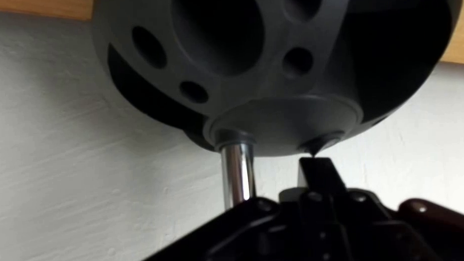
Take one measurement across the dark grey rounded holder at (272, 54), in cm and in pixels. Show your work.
Actual size ≈ 15.1 cm
Edge pixels: (100, 58), (439, 58)
Size in pixels = 439 - 100 = 339 px
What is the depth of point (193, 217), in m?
0.23
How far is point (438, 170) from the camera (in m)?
0.29
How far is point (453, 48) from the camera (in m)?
0.26
